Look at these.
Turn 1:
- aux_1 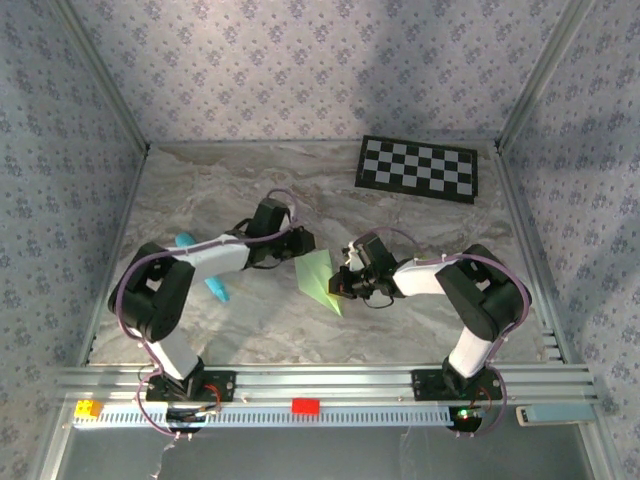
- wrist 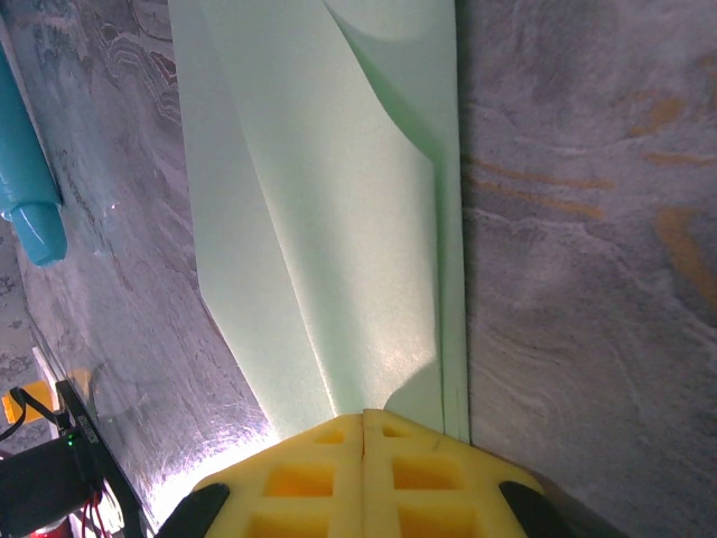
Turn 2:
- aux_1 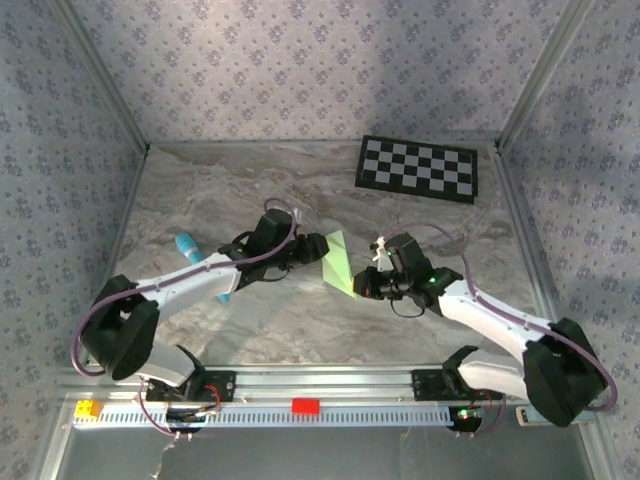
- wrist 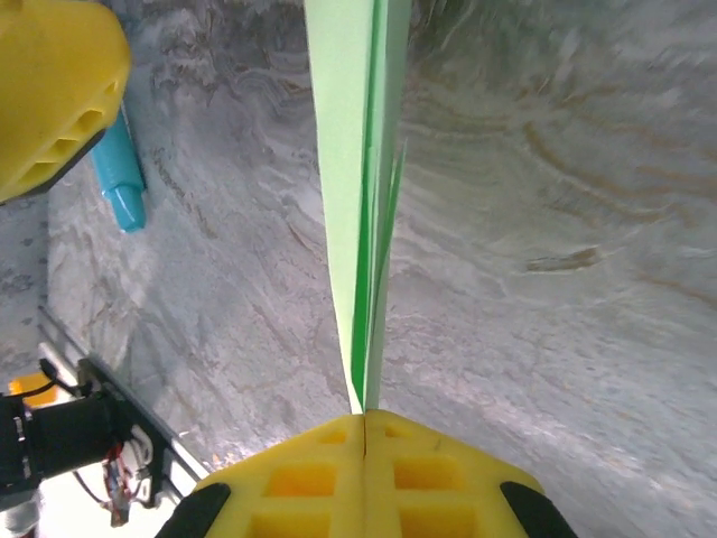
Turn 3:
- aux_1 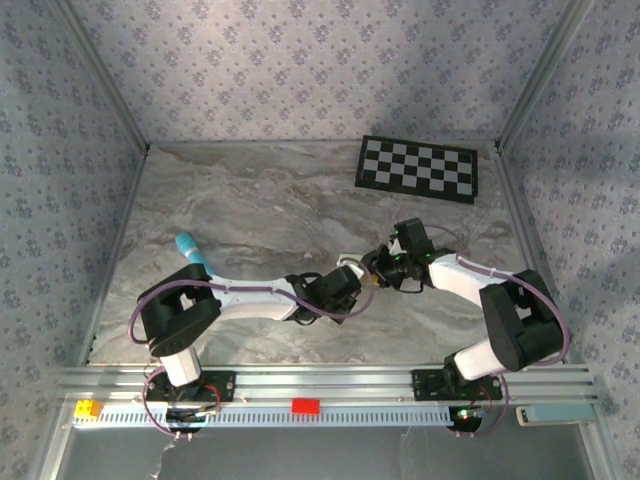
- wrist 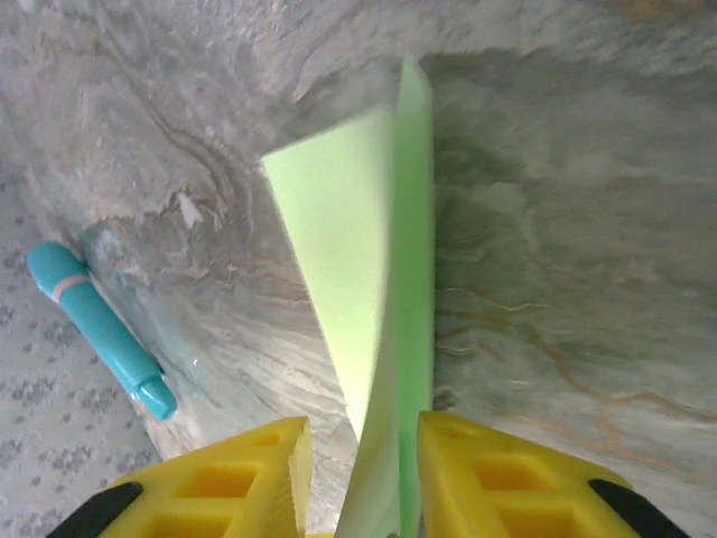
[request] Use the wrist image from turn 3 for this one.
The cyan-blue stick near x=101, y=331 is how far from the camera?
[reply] 0.409 metres.
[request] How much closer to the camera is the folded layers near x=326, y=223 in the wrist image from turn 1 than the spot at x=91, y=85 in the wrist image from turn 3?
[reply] 0.152 metres.
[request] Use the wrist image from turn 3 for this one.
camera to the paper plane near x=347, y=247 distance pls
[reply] 0.134 metres.
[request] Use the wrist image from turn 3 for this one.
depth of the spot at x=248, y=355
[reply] 0.237 metres.
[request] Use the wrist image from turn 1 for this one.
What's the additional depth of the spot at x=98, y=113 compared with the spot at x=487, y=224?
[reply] 0.124 metres.
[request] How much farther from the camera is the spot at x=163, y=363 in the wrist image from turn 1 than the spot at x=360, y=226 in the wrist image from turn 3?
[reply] 0.068 metres.
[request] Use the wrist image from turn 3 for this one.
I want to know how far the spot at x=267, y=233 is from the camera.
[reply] 0.170 metres.
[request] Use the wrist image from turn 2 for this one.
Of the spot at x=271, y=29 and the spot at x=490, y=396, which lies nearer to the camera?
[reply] The spot at x=490, y=396.
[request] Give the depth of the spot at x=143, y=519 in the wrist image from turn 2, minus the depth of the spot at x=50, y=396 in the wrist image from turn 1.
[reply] -0.120 metres.
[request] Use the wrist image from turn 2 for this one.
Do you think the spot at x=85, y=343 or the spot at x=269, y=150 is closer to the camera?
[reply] The spot at x=269, y=150.
